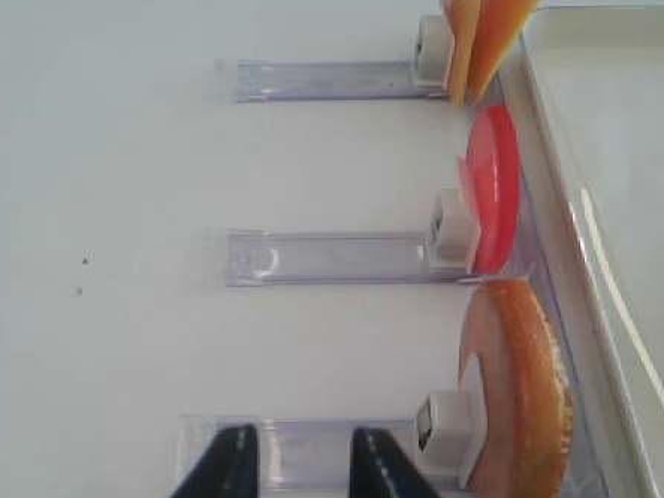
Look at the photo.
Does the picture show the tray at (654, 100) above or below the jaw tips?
above

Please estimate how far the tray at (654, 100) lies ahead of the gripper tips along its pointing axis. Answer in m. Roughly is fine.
0.37 m

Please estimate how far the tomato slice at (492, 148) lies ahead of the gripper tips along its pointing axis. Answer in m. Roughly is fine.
0.23 m

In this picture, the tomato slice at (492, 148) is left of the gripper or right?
right

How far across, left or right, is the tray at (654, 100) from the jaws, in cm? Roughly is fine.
right: 23 cm

